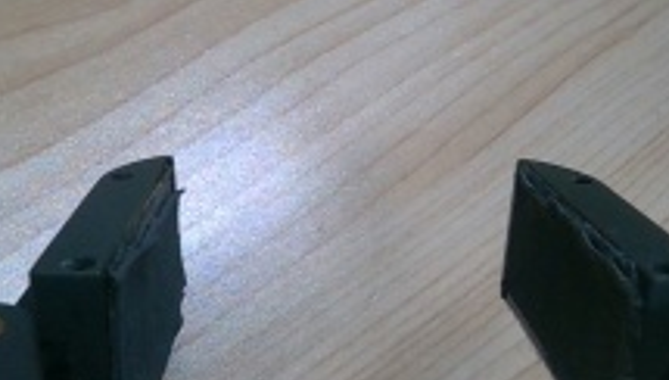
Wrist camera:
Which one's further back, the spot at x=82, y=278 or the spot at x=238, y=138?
The spot at x=238, y=138

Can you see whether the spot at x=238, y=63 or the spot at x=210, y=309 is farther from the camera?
The spot at x=238, y=63

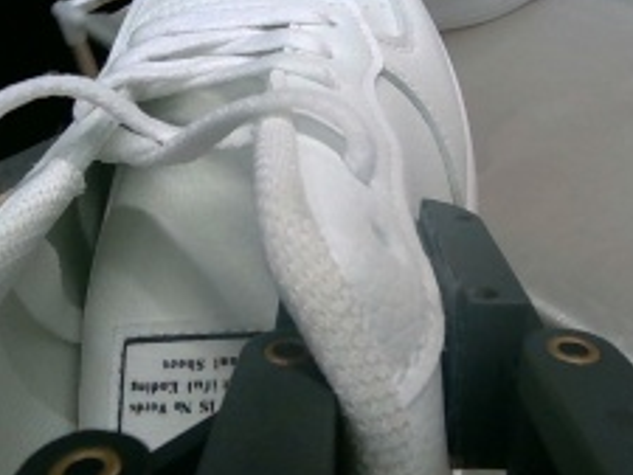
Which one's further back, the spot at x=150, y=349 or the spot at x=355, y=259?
The spot at x=150, y=349

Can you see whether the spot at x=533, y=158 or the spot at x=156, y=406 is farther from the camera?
The spot at x=533, y=158

